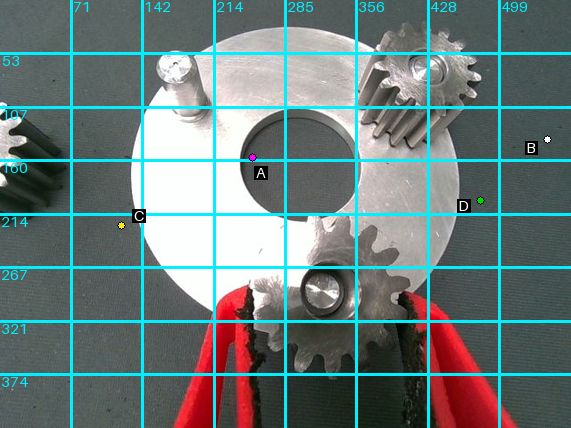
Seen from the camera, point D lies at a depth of 15.3 centimetres.
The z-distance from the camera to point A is 14.8 centimetres.
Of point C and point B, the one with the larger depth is point B.
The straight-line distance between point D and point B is 5.0 centimetres.
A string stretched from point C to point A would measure 5.9 centimetres.
